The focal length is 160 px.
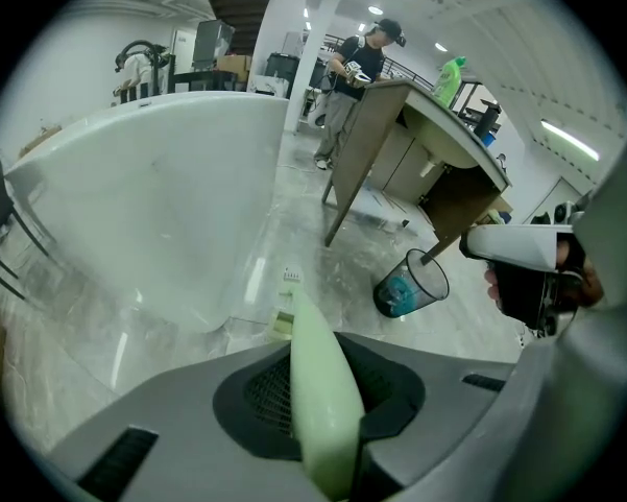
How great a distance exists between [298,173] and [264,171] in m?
0.820

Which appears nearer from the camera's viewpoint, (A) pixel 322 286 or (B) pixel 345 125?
(A) pixel 322 286

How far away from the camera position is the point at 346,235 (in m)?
0.913

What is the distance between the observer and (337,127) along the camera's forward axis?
123.1 centimetres

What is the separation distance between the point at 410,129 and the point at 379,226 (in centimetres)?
65.8

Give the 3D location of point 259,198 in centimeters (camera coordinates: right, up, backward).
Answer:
(-20.6, 19.9, -56.8)

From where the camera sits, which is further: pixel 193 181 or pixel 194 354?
pixel 194 354

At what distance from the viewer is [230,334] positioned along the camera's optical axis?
44.3 cm

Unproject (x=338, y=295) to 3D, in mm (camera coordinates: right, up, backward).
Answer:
(106, -191, -649)

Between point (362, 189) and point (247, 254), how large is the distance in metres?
0.736

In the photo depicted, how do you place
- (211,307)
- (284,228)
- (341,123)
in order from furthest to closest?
(341,123) → (284,228) → (211,307)

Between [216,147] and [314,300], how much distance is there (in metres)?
0.562

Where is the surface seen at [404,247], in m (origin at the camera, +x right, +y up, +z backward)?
(0.643, 0.025, -1.024)

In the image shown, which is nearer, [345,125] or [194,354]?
[194,354]

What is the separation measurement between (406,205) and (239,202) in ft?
3.454

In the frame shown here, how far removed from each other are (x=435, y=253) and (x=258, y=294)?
1.081 m

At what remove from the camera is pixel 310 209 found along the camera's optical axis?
3.197 ft

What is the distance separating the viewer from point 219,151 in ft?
0.698

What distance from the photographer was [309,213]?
94.5 cm

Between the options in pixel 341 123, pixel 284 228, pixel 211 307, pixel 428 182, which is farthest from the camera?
pixel 341 123

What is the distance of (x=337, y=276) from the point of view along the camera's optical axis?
2.330 ft

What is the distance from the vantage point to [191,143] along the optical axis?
5.64 inches

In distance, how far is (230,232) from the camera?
1.216 ft
